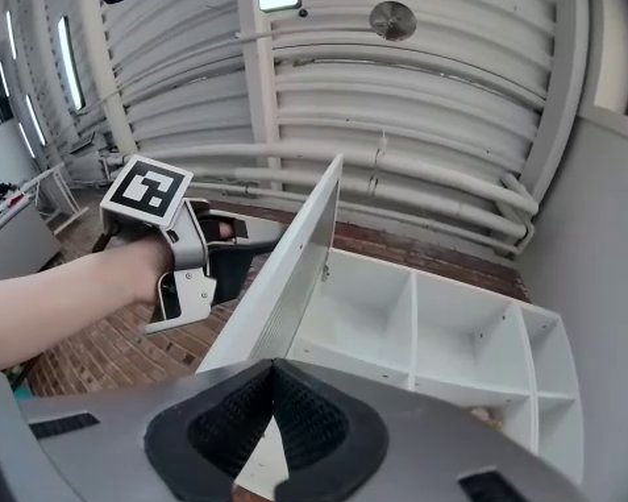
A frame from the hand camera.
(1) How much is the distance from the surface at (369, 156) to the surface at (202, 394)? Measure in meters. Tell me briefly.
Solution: Straight-line distance, the surface at (369, 156) to the surface at (202, 394): 1.152 m.
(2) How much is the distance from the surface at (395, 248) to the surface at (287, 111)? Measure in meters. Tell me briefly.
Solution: Straight-line distance, the surface at (395, 248) to the surface at (287, 111): 1.199 m.
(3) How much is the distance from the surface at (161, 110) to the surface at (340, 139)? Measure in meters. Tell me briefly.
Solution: Straight-line distance, the surface at (161, 110) to the surface at (340, 139): 1.793 m.
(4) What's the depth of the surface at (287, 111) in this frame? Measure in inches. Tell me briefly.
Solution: Measured from the camera, the surface at (287, 111) is 50.7 in away.
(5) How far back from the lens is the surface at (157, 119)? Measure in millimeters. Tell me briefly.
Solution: In this image, the depth of the surface at (157, 119) is roughly 1465 mm.
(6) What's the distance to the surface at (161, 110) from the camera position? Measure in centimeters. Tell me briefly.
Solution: The camera sees the surface at (161, 110) at a depth of 139.5 cm.
